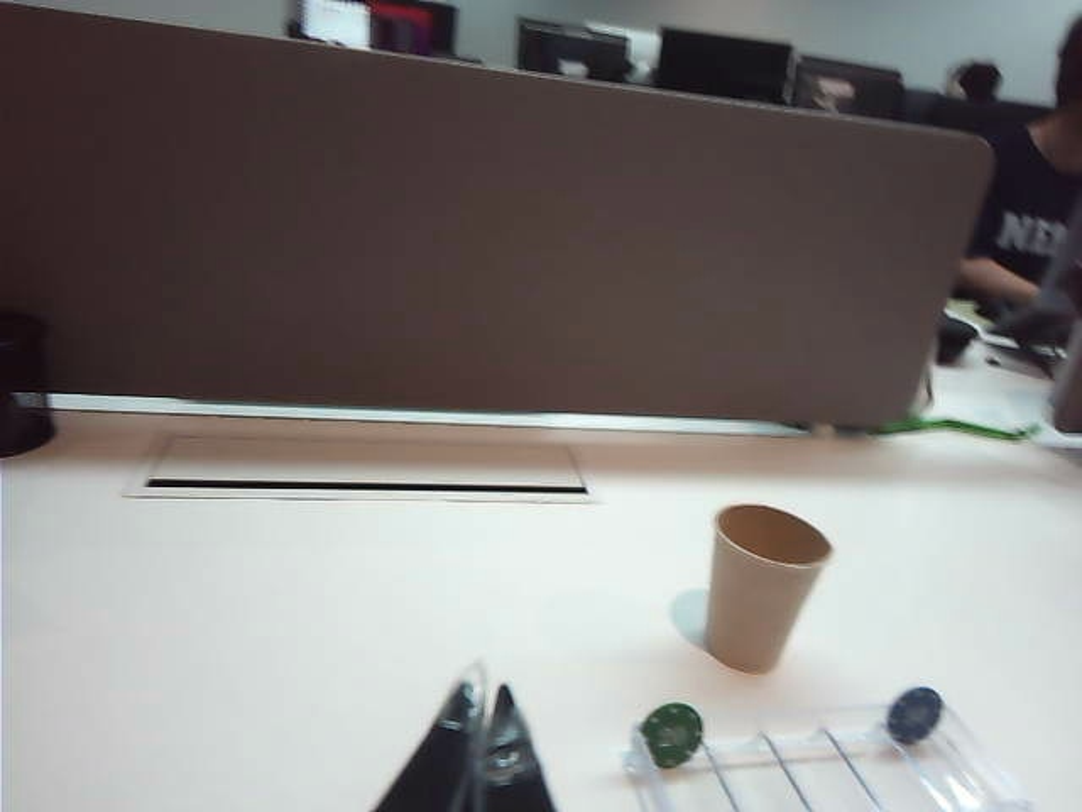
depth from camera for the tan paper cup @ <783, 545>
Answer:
I'd estimate 53.0 centimetres.
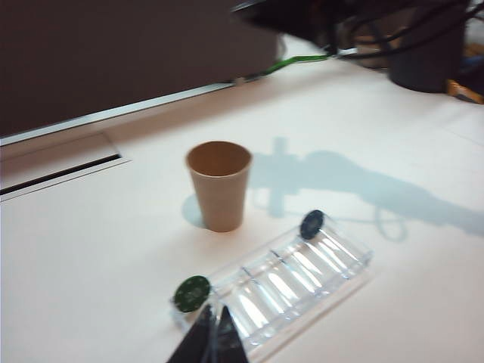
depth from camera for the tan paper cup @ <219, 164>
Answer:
I'd estimate 42.2 centimetres.
